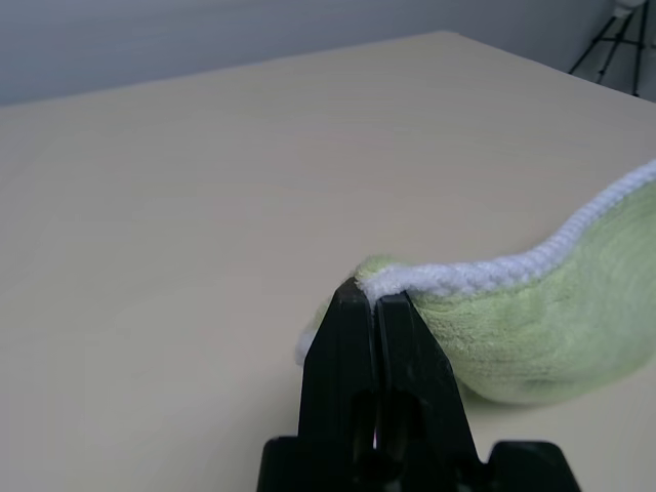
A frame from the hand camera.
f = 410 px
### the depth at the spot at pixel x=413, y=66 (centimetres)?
89.1 cm

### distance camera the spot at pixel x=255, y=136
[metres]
0.644 m

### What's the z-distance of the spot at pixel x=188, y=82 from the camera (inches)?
33.1 in

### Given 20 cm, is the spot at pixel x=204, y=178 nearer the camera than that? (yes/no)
No

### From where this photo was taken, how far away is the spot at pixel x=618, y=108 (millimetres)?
705 mm

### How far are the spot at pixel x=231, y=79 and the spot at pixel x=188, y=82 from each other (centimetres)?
9.0 cm

